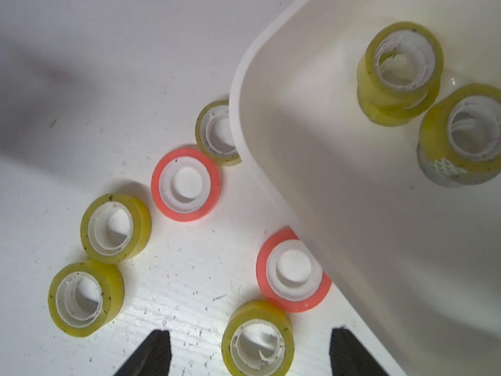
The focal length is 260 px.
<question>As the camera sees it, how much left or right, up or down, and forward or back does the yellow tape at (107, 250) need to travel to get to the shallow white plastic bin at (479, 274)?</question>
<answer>26.1 cm to the right, 1.4 cm down and 0.9 cm back.</answer>
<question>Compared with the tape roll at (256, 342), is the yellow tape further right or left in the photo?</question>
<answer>Left.</answer>
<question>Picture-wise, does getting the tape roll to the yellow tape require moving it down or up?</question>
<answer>Up.</answer>
